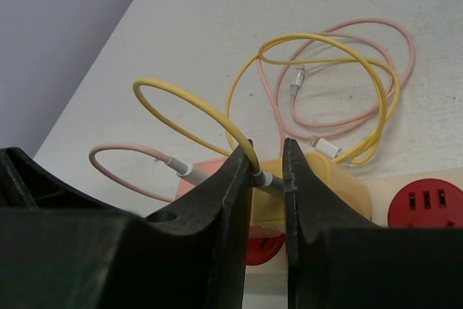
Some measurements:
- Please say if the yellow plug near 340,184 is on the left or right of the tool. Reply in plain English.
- Horizontally, the yellow plug near 340,184 is offset from the gripper to the right.
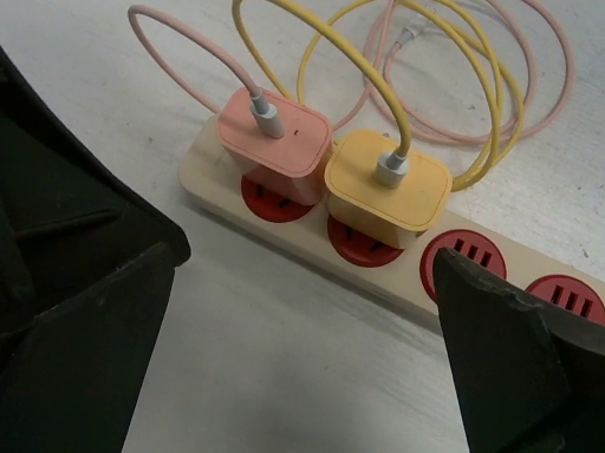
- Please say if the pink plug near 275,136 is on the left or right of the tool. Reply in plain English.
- Horizontally, the pink plug near 275,136 is offset from the gripper to the left.
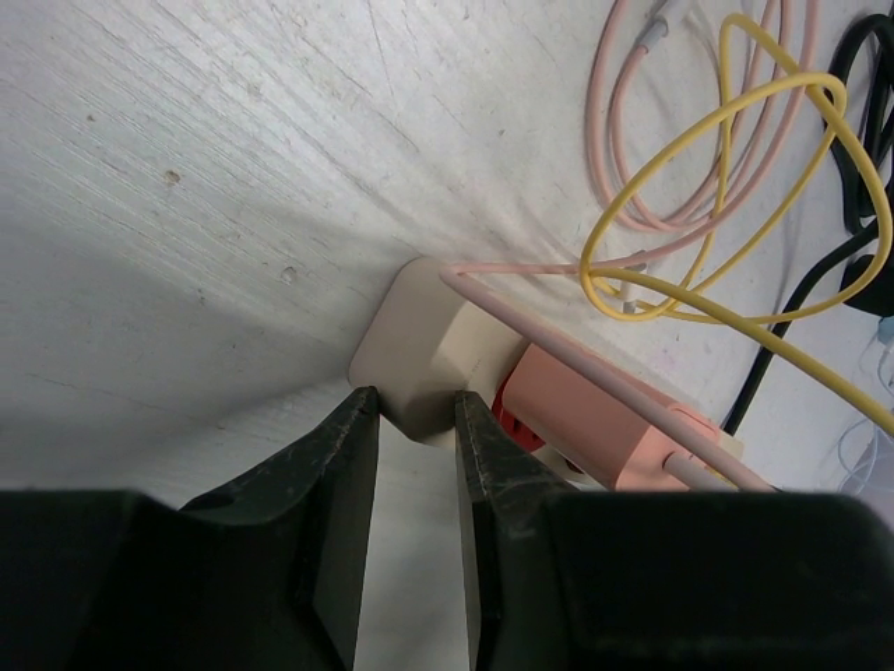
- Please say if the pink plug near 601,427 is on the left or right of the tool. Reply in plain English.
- Horizontally, the pink plug near 601,427 is offset from the gripper to the right.
